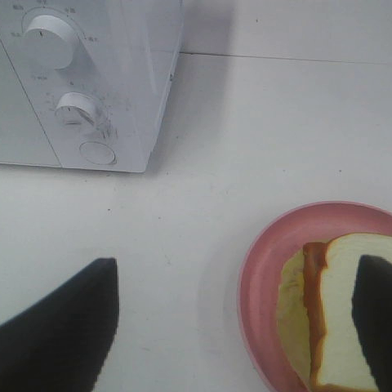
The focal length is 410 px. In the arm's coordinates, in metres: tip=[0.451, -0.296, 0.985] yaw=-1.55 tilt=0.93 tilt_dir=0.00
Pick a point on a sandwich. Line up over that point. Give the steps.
Sandwich: pixel (339, 301)
Spot straight below the gripper: (219, 385)
Offset right in the picture ≈ 0.093 m
Offset up in the picture ≈ 0.054 m
Picture right, in the arm's axes = (cos(yaw), sin(yaw)) = (cos(-1.55), sin(-1.55)) = (0.021, -1.000)
Picture up, in the arm's axes = (-sin(yaw), cos(yaw)) = (1.000, 0.021)
Move = offset right × picture right + offset up × picture up = 0.093 × (0.021, -1.000) + 0.054 × (1.000, 0.021) = (0.056, -0.092) m
New position = tip + move = (0.451, -0.296) + (0.056, -0.092) = (0.507, -0.388) m
Distance to move = √(0.056² + (-0.092)²) = 0.108 m
Lined up before the move (within 0.02 m)? 0.108 ≥ 0.02, so no
